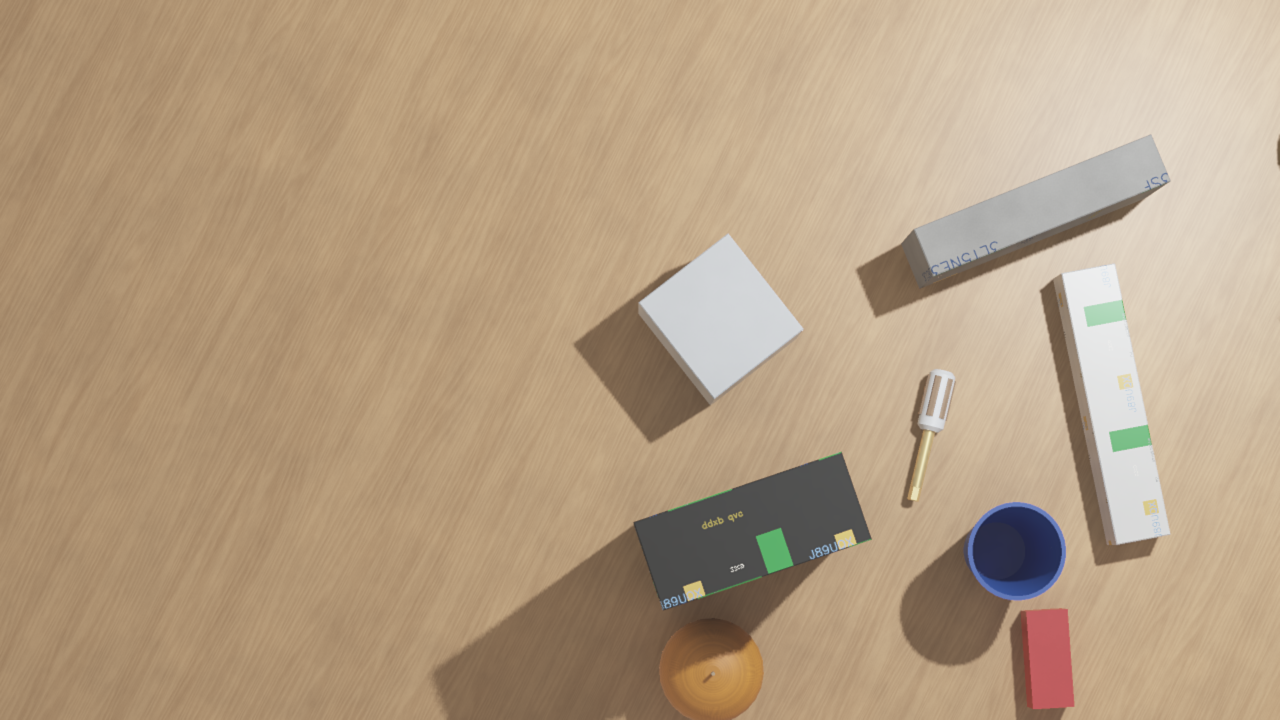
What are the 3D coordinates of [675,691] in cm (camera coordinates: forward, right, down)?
(173.6, 2.5, 23.7)

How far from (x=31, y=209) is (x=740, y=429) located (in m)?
0.56

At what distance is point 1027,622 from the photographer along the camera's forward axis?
5.809ft

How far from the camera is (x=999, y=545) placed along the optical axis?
179.8 cm

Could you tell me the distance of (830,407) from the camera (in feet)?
5.94

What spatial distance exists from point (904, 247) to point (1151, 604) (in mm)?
321

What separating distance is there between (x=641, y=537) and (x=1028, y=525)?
12.94 inches

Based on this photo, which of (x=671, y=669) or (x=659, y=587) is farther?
(x=671, y=669)

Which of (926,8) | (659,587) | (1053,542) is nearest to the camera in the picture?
(659,587)

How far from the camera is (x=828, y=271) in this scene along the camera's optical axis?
181.7cm

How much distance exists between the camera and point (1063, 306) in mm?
1796

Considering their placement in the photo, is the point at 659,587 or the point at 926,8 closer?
the point at 659,587

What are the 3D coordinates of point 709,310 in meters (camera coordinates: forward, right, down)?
(1.732, 0.049, -0.035)

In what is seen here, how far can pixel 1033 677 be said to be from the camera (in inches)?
69.59

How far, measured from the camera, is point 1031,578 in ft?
5.73

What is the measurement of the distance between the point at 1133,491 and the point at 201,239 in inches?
28.07

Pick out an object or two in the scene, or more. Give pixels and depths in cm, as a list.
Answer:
- block (1047, 658): 176.9 cm

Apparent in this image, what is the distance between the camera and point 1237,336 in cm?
181.4
